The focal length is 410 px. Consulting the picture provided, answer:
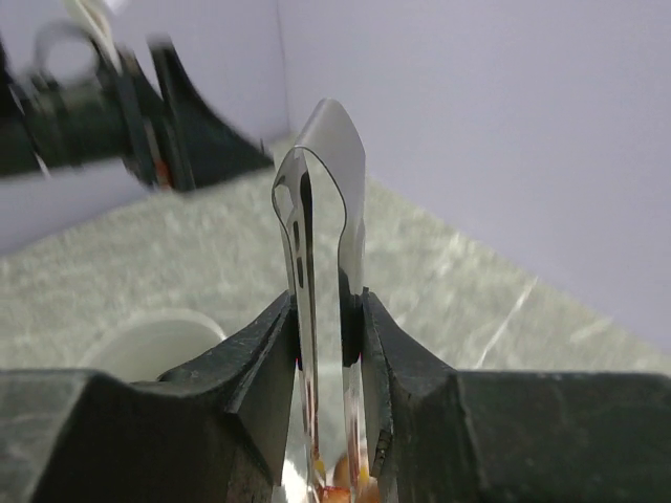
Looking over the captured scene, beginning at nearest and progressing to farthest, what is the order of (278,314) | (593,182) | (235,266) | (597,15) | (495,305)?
(278,314), (597,15), (593,182), (495,305), (235,266)

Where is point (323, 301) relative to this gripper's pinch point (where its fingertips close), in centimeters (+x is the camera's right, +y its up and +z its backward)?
(-1.9, -4.6, -35.9)

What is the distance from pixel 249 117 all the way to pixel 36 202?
37.6cm

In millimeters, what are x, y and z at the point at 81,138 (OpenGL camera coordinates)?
(-177, 74, -275)

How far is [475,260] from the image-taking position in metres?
0.55

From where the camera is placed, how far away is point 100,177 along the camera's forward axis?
652mm

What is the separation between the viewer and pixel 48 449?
0.03m

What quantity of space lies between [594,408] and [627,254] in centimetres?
48.9

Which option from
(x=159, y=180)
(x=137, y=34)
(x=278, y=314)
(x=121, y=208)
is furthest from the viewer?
(x=121, y=208)

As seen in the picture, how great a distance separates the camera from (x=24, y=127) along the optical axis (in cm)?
25.9

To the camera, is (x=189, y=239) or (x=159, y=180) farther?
(x=189, y=239)

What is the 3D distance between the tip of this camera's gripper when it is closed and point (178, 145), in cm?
19.6

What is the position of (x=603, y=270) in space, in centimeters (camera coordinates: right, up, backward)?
(29.2, -2.4, -45.9)

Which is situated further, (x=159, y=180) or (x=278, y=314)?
(x=159, y=180)

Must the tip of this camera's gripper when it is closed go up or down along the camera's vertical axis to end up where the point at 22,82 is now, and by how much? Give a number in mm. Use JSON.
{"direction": "up", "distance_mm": 127}

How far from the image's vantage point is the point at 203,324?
304 mm

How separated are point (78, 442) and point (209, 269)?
548 millimetres

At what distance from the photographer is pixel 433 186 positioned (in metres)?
0.61

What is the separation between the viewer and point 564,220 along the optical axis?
1.541 ft

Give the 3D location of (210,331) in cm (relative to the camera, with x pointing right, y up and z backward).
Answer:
(-9.9, -6.1, -30.5)

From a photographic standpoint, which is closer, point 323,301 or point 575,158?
point 575,158

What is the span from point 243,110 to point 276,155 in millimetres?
104

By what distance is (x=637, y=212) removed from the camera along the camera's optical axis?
0.41 metres

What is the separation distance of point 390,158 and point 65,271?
0.50 m

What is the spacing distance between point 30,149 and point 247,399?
0.924 ft

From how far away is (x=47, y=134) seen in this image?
0.870ft

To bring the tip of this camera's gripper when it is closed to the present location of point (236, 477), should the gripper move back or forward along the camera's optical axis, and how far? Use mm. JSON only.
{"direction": "back", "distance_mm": 79}
